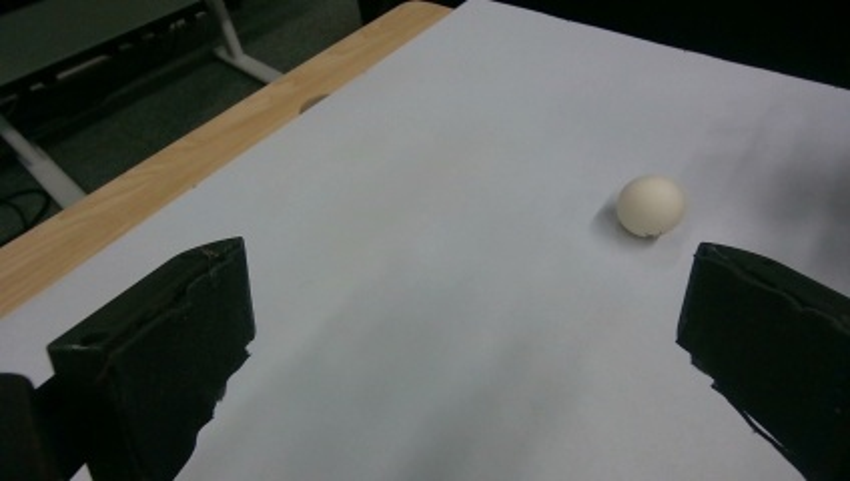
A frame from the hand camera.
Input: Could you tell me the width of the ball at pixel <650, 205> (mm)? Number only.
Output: 40
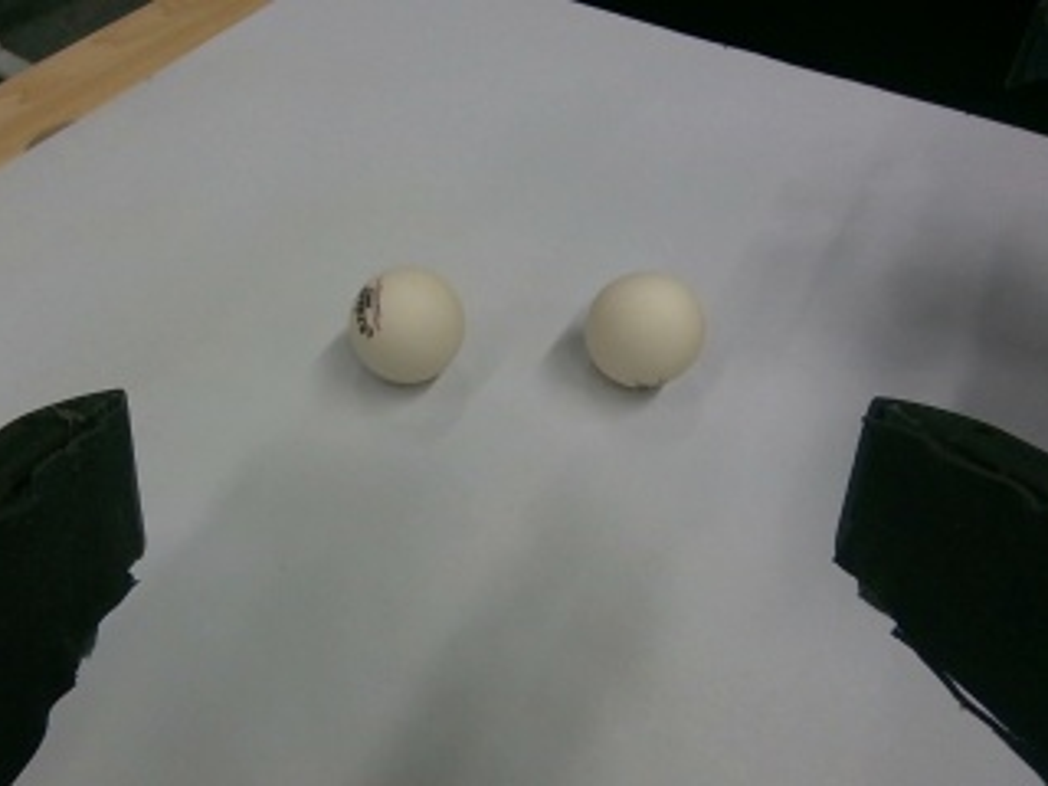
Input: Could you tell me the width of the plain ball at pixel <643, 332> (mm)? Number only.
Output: 38
